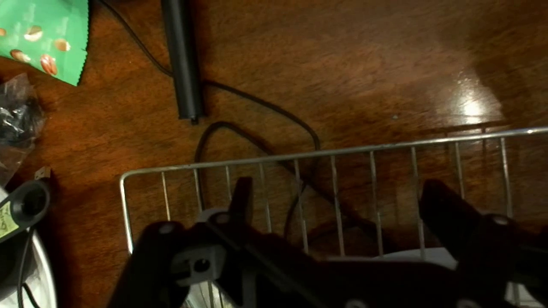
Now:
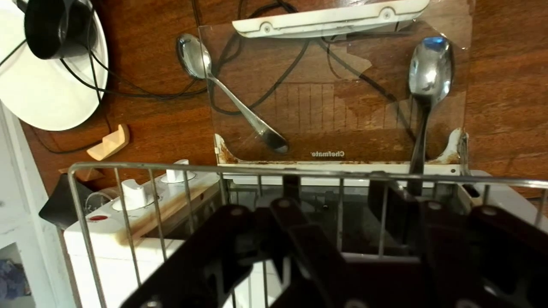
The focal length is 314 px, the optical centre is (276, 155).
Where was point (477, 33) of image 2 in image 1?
out of view
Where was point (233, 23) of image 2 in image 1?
hidden
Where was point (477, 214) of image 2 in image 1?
on the gripper
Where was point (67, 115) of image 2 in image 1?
out of view
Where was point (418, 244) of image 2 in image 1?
on the gripper
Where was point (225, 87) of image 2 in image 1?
out of view
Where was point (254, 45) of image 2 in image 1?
hidden
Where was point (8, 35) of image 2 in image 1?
out of view
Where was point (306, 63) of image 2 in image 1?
out of view
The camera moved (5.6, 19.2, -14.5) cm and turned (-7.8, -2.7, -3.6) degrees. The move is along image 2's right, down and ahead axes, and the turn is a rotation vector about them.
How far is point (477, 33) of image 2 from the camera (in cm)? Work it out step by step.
Same point in image 1: out of view, so can't triangulate
Depth by eye ≈ 31.8 cm
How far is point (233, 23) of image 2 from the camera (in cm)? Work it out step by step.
Same point in image 1: hidden, so can't triangulate
Depth by eye ≈ 33.7 cm
